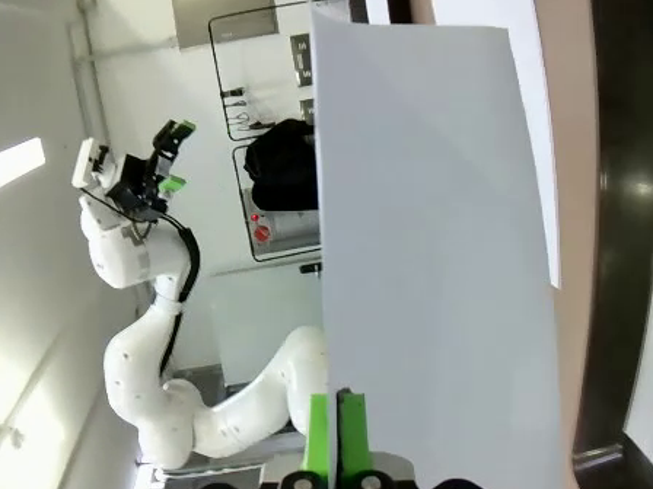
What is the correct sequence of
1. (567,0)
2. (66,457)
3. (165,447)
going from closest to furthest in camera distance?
1. (567,0)
2. (165,447)
3. (66,457)

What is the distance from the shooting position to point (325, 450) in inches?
5.05

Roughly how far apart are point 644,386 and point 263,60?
14.781ft

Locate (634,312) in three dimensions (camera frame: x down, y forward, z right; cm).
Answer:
(3.4, 23.8, 16.0)

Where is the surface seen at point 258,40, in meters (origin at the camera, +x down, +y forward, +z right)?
(-1.779, 4.298, -0.589)

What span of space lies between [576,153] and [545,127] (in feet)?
0.134

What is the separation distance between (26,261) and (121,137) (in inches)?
78.80

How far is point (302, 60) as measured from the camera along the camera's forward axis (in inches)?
172.91

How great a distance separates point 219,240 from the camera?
4876 millimetres

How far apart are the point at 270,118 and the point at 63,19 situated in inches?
81.32

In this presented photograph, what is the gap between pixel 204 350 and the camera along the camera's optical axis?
5186mm

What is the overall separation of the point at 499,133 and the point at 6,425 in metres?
2.688

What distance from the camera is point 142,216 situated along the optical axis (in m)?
0.790

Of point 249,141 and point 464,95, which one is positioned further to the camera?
point 249,141

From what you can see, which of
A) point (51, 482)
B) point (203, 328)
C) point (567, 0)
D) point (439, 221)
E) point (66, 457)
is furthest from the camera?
point (203, 328)

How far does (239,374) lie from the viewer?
5275mm

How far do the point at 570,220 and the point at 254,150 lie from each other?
421.9 cm

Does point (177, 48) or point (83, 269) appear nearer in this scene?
point (83, 269)

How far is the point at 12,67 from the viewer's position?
2892 mm

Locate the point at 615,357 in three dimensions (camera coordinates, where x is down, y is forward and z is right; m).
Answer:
(0.060, 0.252, 0.158)

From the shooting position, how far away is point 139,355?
0.936 m

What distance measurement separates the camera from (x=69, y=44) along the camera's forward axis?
3.899 m

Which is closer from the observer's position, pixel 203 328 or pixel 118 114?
pixel 118 114
